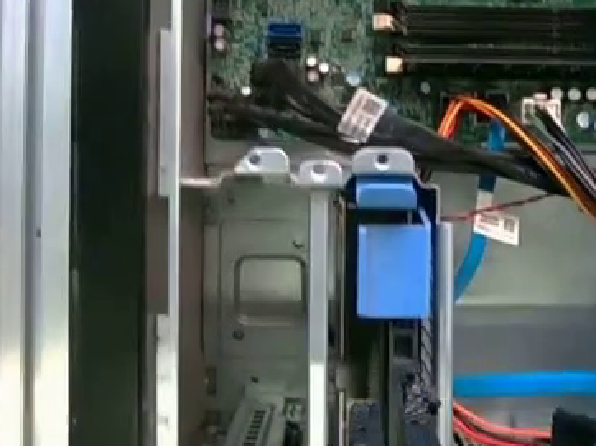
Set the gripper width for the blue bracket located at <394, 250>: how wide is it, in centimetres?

2.2

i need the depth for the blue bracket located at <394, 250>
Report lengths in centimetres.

18.6

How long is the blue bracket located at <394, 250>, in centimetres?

4.0

